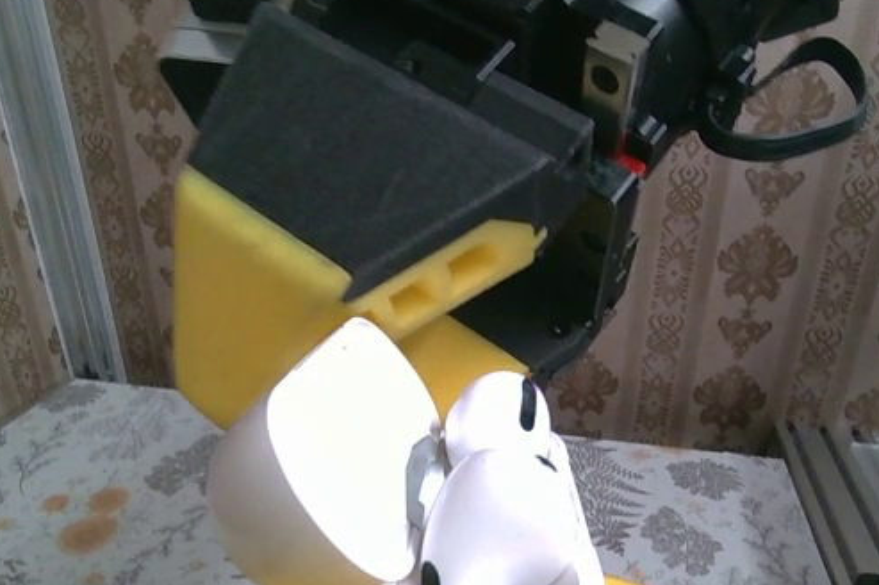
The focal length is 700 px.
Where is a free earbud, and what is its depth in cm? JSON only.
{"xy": [500, 535], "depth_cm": 6.3}
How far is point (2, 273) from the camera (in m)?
0.659
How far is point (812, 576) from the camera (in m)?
0.484
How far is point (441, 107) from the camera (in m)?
0.105
